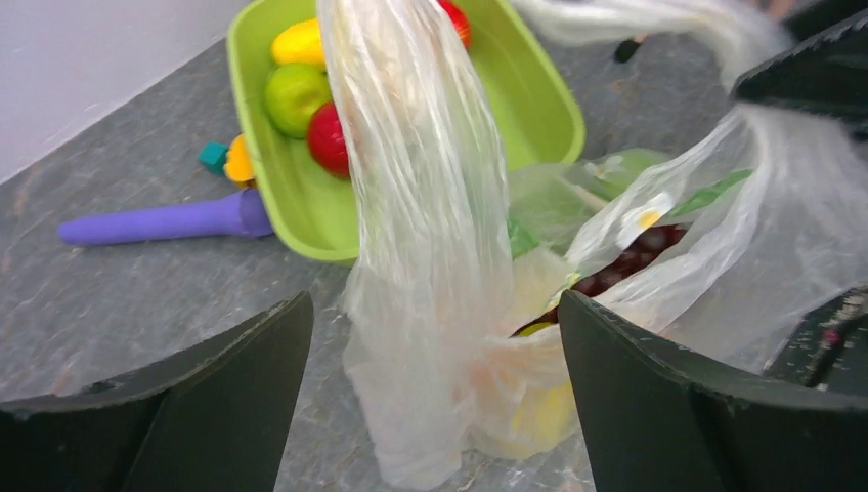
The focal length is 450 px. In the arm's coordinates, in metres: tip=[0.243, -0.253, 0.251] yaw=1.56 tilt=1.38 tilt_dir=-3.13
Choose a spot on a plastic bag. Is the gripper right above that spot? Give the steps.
Plastic bag: at (767, 256)
Spot straight below the gripper: (472, 409)
Offset right in the picture ≈ 0.166 m
Offset up in the picture ≈ 0.052 m
Picture right, in the arm's axes = (cos(yaw), sin(yaw)) = (cos(1.56), sin(1.56)) = (0.011, 1.000)
Picture up, in the arm's axes = (-sin(yaw), cos(yaw)) = (-1.000, 0.011)
Move = offset right × picture right + offset up × picture up = 0.166 × (0.011, 1.000) + 0.052 × (-1.000, 0.011) = (-0.050, 0.167) m
Goal = tip + move = (0.243, -0.253) + (-0.050, 0.167) = (0.193, -0.086) m
Distance to move = √((-0.050)² + 0.167²) = 0.174 m
Lined up (within 0.02 m)? 0.174 ≥ 0.02, so no
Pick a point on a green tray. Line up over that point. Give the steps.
Green tray: at (308, 197)
Spot straight below the gripper: (472, 409)
Offset right in the picture ≈ -0.158 m
Offset up in the picture ≈ 0.204 m
Picture right, in the arm's axes = (cos(yaw), sin(yaw)) = (cos(1.56), sin(1.56)) = (0.011, 1.000)
Picture up, in the arm's axes = (-sin(yaw), cos(yaw)) = (-1.000, 0.011)
Move = offset right × picture right + offset up × picture up = -0.158 × (0.011, 1.000) + 0.204 × (-1.000, 0.011) = (-0.206, -0.156) m
Goal = tip + move = (0.243, -0.253) + (-0.206, -0.156) = (0.037, -0.409) m
Distance to move = √((-0.206)² + (-0.156)²) = 0.258 m
Lined up to begin with (within 0.02 m)? 0.258 ≥ 0.02, so no
